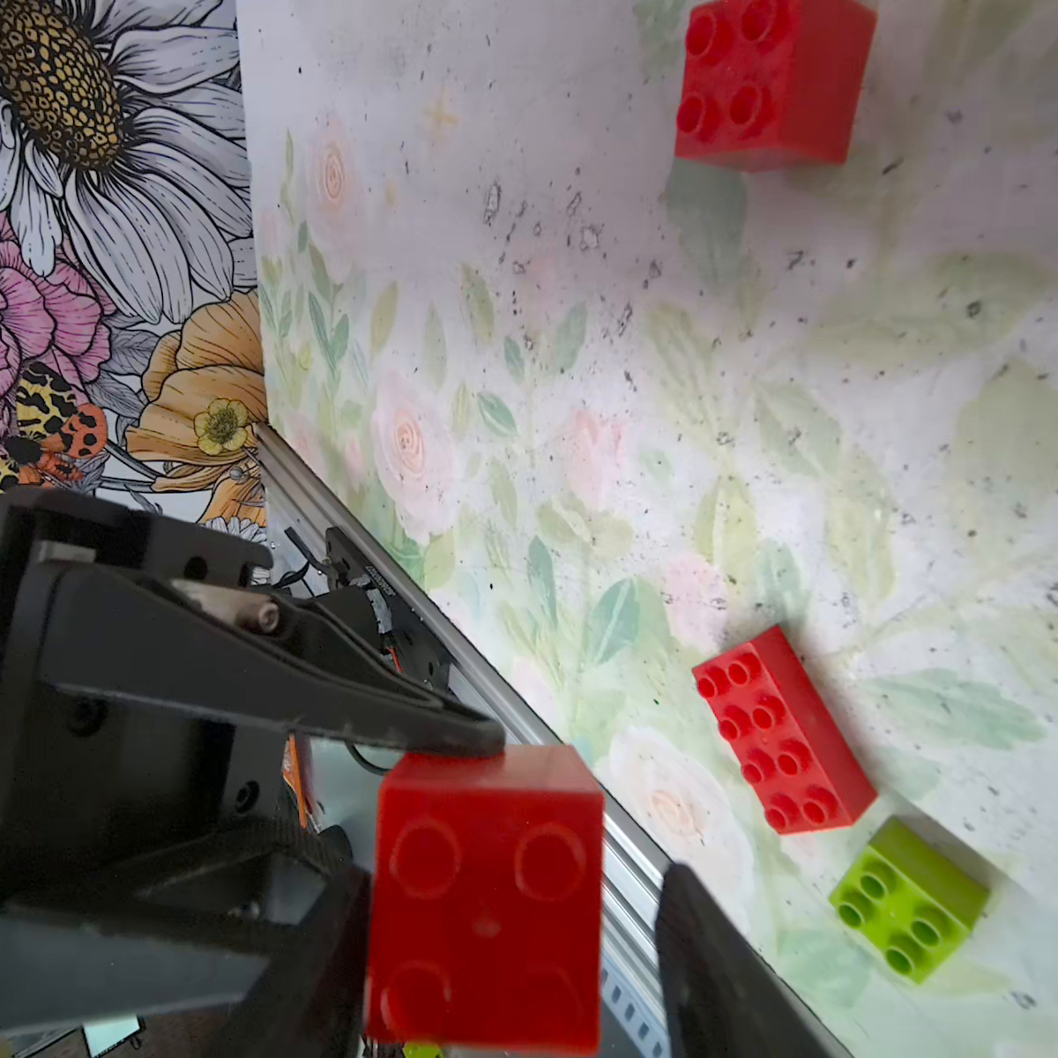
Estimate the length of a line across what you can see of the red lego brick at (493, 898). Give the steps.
Actual span ≈ 3.2 cm
Edge pixels: (373, 896), (600, 900)
Span in the image = √((600 - 373)² + (900 - 896)²) = 227 px
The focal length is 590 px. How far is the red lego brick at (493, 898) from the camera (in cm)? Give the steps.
Distance from the camera = focal length · actual span / span in the image = 590 · 3.2 / 227 = 8.3 cm
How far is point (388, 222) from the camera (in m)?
0.368
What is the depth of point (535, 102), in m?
0.256
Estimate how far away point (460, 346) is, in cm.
33.8
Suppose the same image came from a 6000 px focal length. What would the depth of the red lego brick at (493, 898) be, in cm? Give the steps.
Distance from the camera = focal length · actual span / span in the image = 6000 · 3.2 / 227 = 84.6 cm
